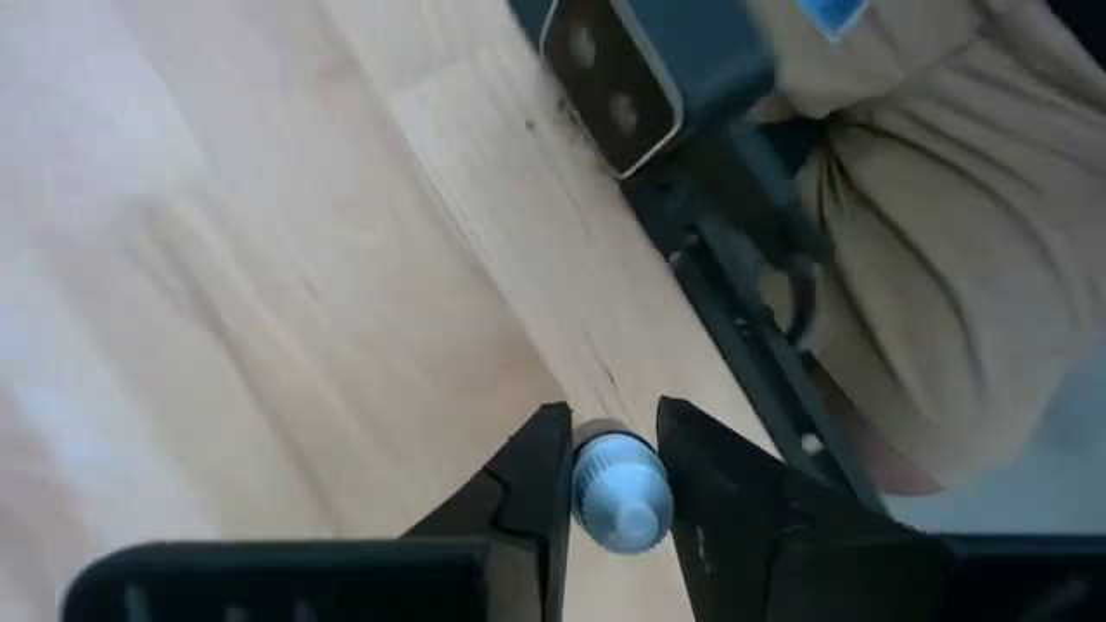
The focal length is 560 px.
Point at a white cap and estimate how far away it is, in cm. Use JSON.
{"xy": [619, 476], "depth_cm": 8.2}
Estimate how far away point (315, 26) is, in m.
0.148
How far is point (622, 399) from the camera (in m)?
0.151
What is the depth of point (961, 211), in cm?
43.6
